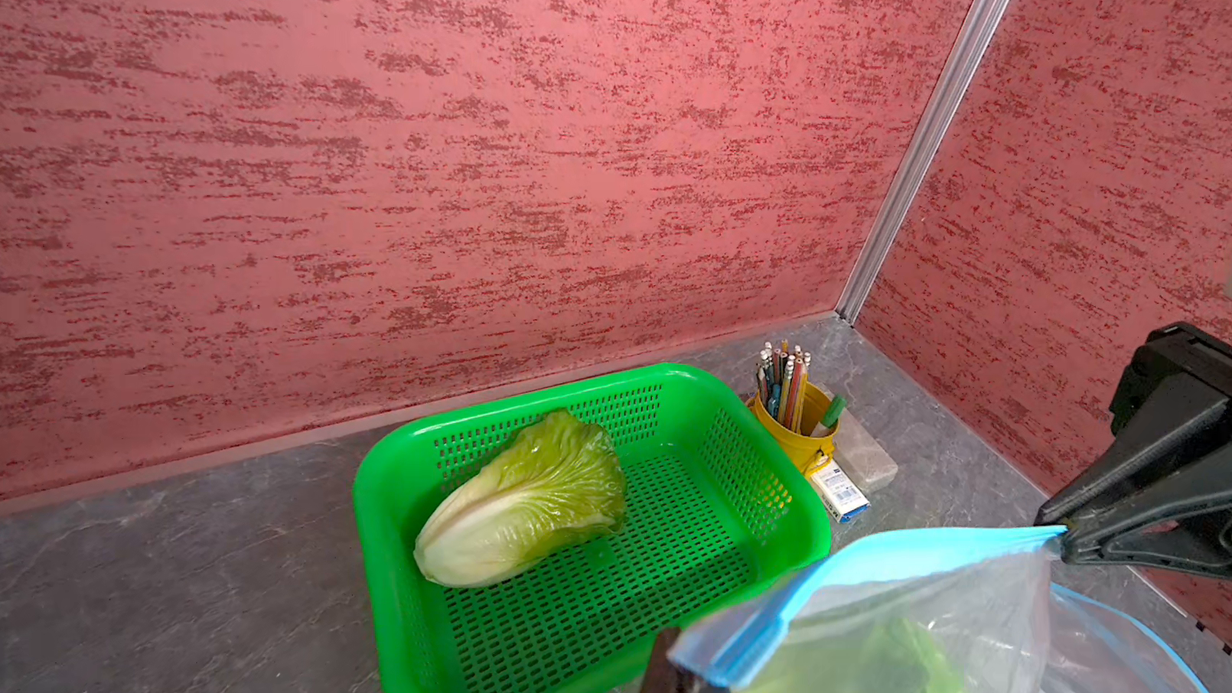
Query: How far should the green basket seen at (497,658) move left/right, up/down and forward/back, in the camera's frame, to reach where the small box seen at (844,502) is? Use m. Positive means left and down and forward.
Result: (-0.345, -0.067, 0.201)
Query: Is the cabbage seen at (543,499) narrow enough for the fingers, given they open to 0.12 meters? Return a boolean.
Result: true
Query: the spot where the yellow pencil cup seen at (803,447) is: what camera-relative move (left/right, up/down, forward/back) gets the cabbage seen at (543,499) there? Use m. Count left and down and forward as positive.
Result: (-0.247, -0.024, 0.105)
